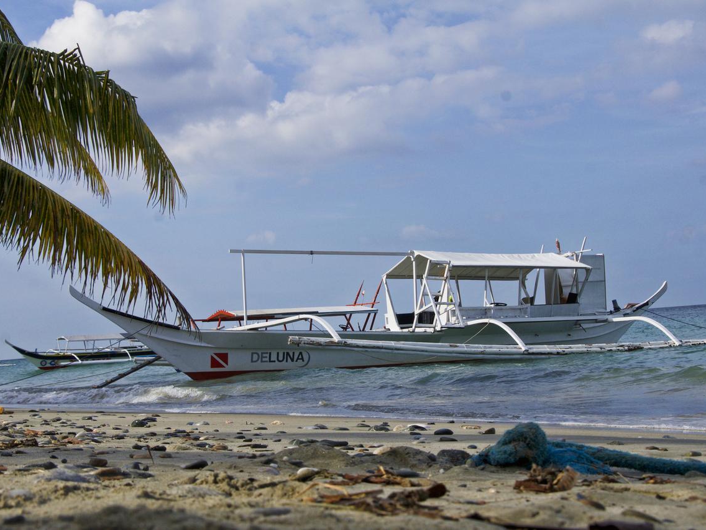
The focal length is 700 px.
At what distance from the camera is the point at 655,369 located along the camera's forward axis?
13.0m

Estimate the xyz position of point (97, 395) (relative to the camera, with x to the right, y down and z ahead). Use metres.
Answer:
(-6.35, 3.25, 17.32)

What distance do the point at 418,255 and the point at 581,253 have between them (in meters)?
5.88

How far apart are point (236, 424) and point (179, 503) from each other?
606cm

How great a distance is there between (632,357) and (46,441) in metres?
14.2

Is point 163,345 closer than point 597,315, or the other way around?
point 163,345

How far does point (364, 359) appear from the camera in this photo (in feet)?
59.9

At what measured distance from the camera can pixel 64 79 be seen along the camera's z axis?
240 inches

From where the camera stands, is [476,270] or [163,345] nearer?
[163,345]

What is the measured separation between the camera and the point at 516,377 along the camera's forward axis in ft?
46.3

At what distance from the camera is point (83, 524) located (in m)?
2.20

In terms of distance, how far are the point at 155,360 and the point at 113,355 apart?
18138mm

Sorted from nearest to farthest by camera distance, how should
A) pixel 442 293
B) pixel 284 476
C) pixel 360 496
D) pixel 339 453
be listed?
pixel 360 496, pixel 284 476, pixel 339 453, pixel 442 293

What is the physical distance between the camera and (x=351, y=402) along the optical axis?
1216cm

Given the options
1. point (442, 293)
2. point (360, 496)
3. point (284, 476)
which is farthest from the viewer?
point (442, 293)

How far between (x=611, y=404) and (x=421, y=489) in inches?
295

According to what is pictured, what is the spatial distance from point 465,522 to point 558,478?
41.9 inches

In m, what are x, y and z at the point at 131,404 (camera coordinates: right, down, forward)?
(-4.75, 2.98, 14.94)

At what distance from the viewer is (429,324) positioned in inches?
785

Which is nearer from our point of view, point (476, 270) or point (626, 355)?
point (626, 355)

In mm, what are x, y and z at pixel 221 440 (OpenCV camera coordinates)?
(-1205, 1609, 6394)

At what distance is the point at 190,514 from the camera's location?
242 cm

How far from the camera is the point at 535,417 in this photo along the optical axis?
858 cm
